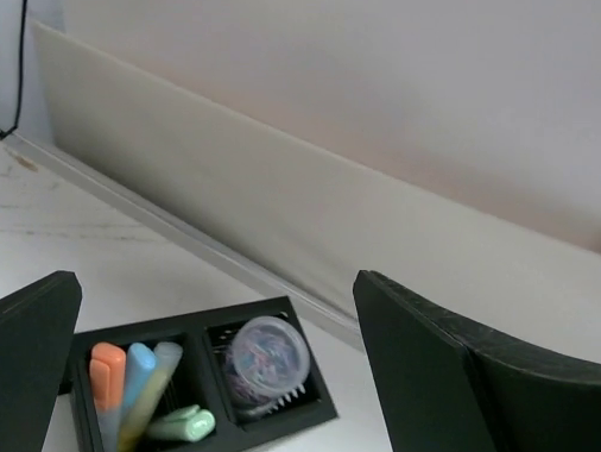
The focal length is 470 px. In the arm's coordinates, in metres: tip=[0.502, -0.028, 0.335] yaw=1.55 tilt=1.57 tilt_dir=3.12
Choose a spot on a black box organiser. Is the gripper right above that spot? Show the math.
Black box organiser: at (202, 332)
Going straight down, the gripper lands at: (109, 442)
Offset right in the picture ≈ 0.055 m
Offset up in the picture ≈ 0.081 m
Picture right, in the arm's axes = (cos(yaw), sin(yaw)) = (cos(1.55), sin(1.55)) = (0.021, 1.000)
Picture up, in the arm's axes = (-sin(yaw), cos(yaw)) = (-1.000, 0.021)
Move = offset right × picture right + offset up × picture up = 0.055 × (0.021, 1.000) + 0.081 × (-1.000, 0.021) = (-0.080, 0.057) m
Target = tip + move = (0.502, -0.028) + (-0.080, 0.057) = (0.422, 0.029) m
Distance to move = √((-0.080)² + 0.057²) = 0.098 m
Lined up (within 0.02 m)? 0.098 ≥ 0.02, so no
